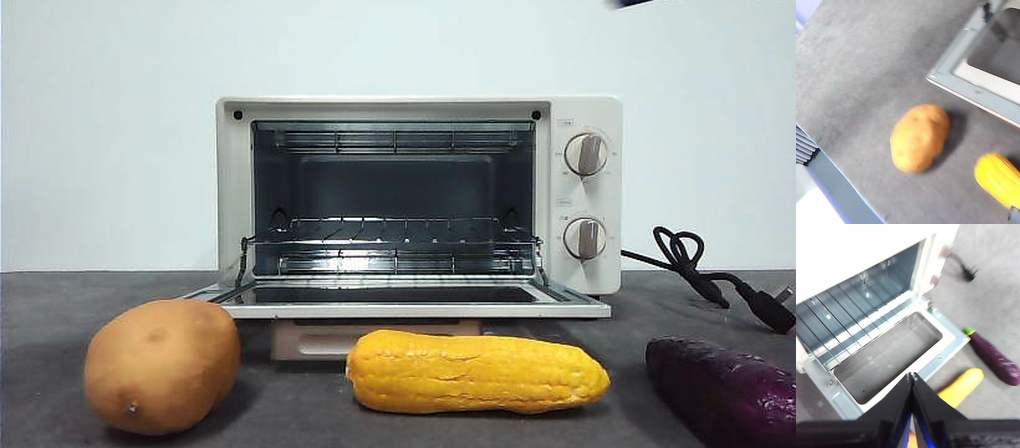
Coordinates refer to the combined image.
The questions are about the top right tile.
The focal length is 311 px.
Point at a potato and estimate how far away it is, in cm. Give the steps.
Location: (920, 137)
Edges: (906, 172), (930, 104)
Size in pixels = √((930 - 906)² + (172 - 104)²) = 72 px
Physical size ≈ 8.9 cm
Depth = focal length · physical size / size in pixels = 311 · 8.9 / 72 = 38.4 cm
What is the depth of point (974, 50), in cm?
43.5
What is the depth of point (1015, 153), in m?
0.349
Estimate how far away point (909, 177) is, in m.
0.416
